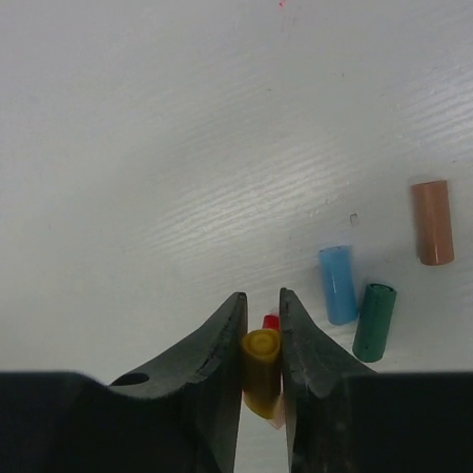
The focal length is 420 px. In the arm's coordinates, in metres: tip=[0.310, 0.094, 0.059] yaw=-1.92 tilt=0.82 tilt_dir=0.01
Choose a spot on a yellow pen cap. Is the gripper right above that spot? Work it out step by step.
Yellow pen cap: pixel (261, 363)
Spot straight below the gripper: (294, 283)
Gap right in the image ~ 0.012 m, ignoring height (the point only appears left of the landing spot because of the viewpoint)
Gap up in the image ~ -0.009 m
Image right, in the arm's axes = (cos(yaw), sin(yaw)) = (cos(-1.92), sin(-1.92)) = (-0.342, -0.940)
Image up, in the arm's axes = (-sin(yaw), cos(yaw)) = (0.940, -0.342)
Move = gap right * image right + gap up * image up = 0.012 * (-0.342, -0.940) + (-0.009) * (0.940, -0.342) = (-0.013, -0.008) m
Target = tip + move = (0.310, 0.094) + (-0.013, -0.008) = (0.297, 0.086) m
Length of the move = sqrt((-0.013)**2 + (-0.008)**2) = 0.015 m
Lined up (within 0.02 m)? 0.015 < 0.02, so yes
